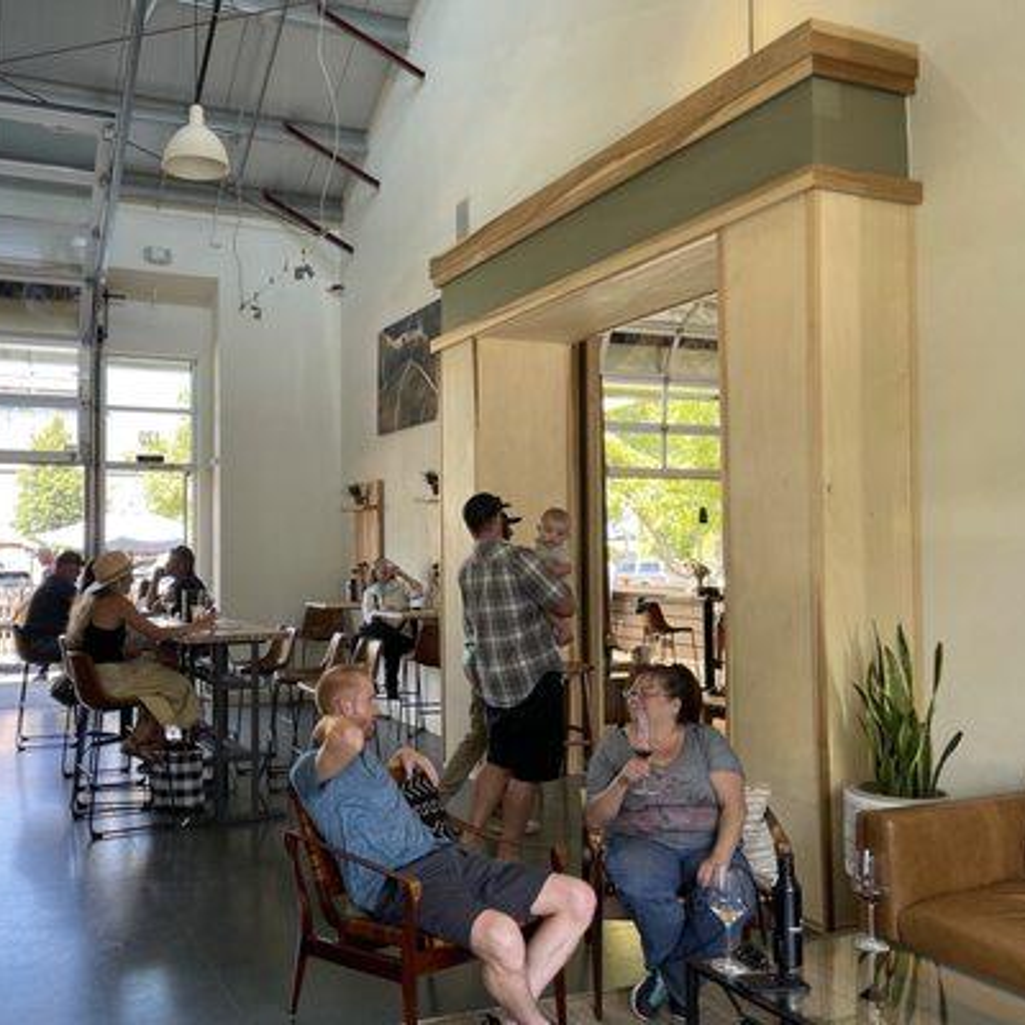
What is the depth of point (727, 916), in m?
2.486
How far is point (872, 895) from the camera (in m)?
2.473
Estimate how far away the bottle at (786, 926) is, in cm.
245.3
